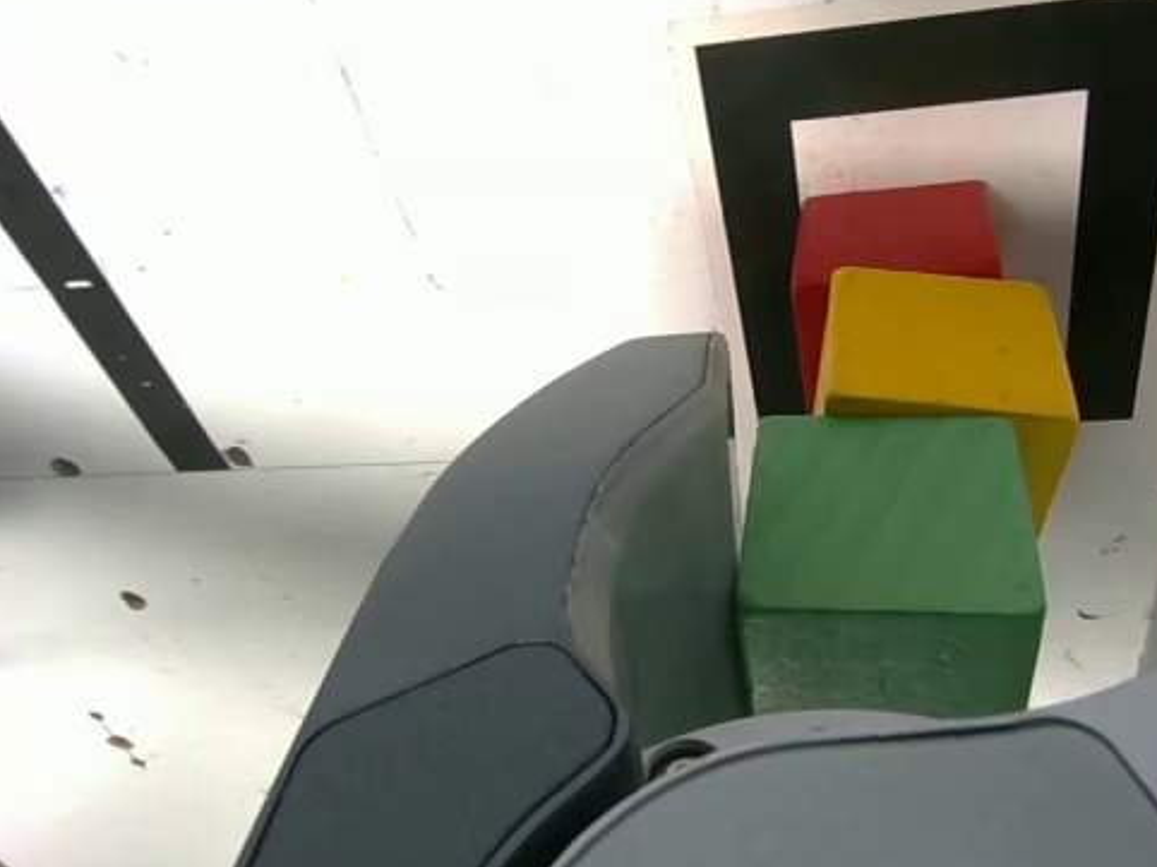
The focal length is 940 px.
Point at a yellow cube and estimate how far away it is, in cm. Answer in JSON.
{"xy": [949, 349], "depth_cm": 15.6}
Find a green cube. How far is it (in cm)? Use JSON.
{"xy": [889, 548], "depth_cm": 12.4}
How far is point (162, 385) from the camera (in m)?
0.272
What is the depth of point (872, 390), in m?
0.147
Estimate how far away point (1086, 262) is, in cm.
21.3
